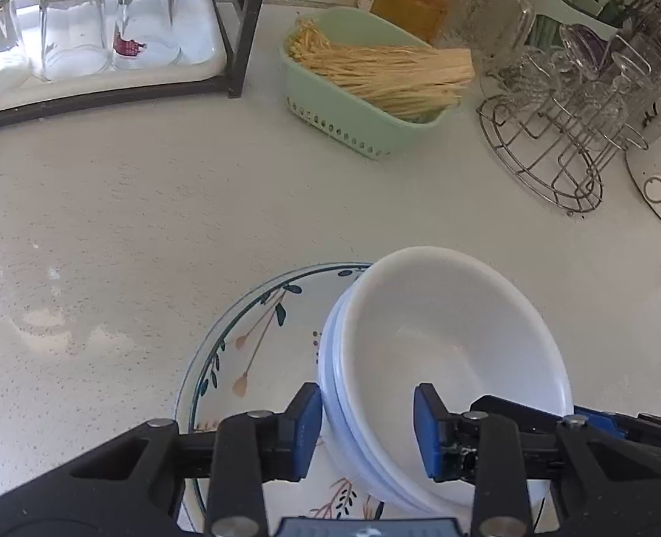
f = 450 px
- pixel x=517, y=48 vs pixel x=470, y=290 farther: pixel x=517, y=48
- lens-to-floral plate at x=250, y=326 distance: 21 centimetres
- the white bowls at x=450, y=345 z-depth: 21 centimetres
